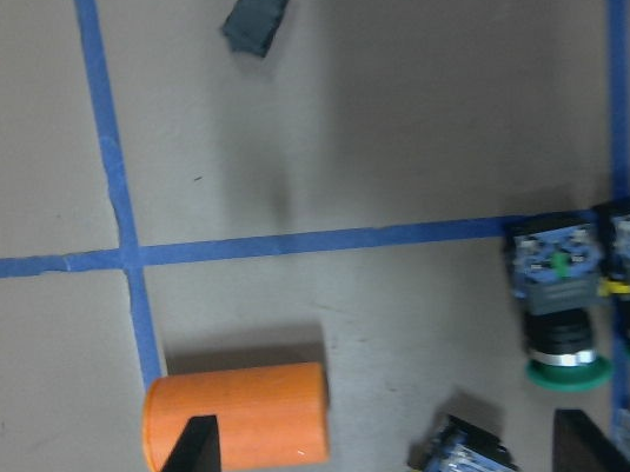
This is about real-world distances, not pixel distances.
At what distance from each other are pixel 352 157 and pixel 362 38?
0.05 metres

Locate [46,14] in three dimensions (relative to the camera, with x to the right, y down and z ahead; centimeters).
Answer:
(-12.1, -10.0, 25.1)

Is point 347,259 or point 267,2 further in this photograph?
point 347,259

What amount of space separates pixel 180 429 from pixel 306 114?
0.503ft

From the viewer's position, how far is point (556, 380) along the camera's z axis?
0.827 feet

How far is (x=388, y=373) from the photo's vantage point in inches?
11.21

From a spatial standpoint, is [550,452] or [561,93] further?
[550,452]

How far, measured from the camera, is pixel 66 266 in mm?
276

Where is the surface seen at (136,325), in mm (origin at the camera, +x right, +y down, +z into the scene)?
(-91, 45, 282)

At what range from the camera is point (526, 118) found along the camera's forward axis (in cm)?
25.4

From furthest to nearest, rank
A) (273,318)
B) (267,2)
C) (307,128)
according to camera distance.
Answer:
(273,318) > (307,128) > (267,2)

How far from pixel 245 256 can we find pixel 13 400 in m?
0.15

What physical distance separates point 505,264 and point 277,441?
13.8 centimetres

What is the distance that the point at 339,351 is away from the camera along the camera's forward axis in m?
0.28

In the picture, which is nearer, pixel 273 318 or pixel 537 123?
pixel 537 123

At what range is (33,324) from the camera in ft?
0.93

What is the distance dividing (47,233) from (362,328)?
16.2cm

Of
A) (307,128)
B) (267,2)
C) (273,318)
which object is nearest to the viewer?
(267,2)

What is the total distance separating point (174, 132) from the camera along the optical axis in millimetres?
260

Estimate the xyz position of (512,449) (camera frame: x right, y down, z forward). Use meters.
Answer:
(0.108, 0.116, 0.295)

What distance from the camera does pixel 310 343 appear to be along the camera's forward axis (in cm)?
28.2

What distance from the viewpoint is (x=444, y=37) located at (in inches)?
9.72
